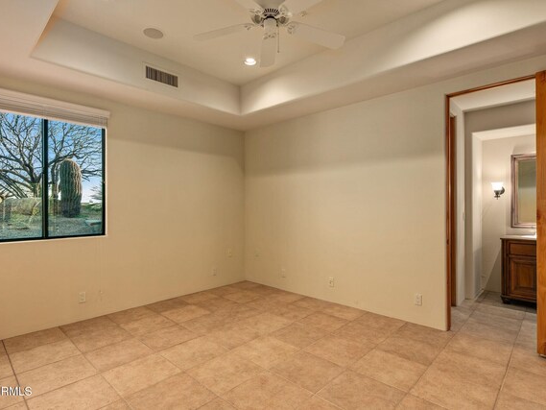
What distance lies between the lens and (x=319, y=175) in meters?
4.42

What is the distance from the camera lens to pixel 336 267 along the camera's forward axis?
422 cm

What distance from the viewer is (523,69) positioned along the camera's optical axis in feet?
9.45

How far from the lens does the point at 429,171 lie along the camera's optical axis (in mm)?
3414

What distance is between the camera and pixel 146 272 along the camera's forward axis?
4184 millimetres

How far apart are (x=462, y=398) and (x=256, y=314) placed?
7.37 feet

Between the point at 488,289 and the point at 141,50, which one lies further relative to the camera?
the point at 488,289

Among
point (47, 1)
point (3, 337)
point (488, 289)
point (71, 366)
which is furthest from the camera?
point (488, 289)

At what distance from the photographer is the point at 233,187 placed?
17.5 feet

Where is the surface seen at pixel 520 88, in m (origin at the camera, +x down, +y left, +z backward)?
(-1.33, -2.82, -3.58)

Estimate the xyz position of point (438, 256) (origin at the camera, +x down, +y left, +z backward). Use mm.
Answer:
(558, -1777, -3366)

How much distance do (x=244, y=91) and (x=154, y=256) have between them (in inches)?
104

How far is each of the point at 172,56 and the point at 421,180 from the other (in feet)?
10.5

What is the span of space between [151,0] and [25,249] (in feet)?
9.03

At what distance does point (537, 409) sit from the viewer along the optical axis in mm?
2055

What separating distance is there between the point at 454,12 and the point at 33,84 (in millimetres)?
4118

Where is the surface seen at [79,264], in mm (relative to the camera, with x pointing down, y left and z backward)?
(691, 2253, -3582)

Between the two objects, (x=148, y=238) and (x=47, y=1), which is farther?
(x=148, y=238)

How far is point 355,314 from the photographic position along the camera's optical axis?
3.80m

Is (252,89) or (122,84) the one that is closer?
(122,84)

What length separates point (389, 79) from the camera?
127 inches

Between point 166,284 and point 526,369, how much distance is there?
4.03 meters

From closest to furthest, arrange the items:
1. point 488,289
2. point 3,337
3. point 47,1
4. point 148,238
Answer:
point 47,1 < point 3,337 < point 148,238 < point 488,289
